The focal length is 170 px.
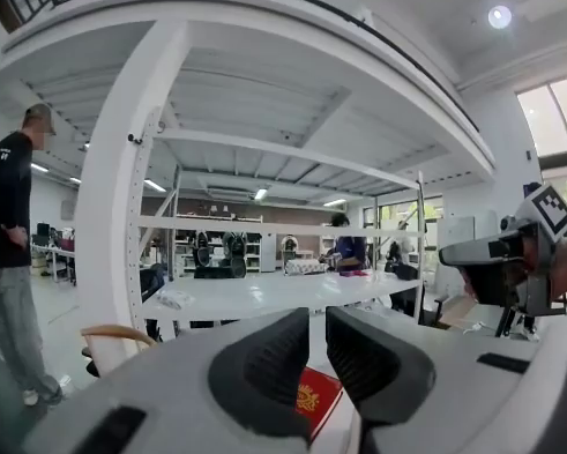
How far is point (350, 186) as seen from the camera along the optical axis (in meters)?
1.543

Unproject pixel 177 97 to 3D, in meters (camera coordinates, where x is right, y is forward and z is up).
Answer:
(-1.302, 1.650, 1.477)

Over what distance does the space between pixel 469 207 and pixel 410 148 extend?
2446mm

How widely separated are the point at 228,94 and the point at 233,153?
1307mm

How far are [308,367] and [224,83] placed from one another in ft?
7.518

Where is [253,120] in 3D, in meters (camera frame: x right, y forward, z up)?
(-0.445, 2.165, 1.430)

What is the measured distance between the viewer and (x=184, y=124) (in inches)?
87.23

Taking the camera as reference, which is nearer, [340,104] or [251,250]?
[340,104]

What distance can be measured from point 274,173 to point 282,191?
10.582 ft

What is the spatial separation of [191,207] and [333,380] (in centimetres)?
561.9

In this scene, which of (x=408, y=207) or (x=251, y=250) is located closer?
(x=408, y=207)

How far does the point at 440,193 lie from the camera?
135.64 inches

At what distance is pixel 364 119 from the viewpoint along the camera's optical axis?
6.079 feet

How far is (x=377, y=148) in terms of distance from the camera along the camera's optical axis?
2.511 meters

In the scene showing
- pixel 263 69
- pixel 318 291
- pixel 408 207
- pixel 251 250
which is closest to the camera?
pixel 318 291

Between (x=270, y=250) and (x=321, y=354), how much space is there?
500.9cm

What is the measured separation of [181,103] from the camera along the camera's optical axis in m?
1.769

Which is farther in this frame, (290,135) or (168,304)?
(290,135)

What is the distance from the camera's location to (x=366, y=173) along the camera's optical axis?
40.71 inches

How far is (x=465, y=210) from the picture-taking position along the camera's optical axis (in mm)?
2792

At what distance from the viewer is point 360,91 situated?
116.5 cm

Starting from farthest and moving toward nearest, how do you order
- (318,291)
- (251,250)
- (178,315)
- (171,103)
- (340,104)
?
(251,250) > (171,103) > (340,104) > (318,291) > (178,315)

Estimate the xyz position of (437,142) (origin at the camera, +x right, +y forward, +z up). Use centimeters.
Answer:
(238.2, 193.5, 136.4)
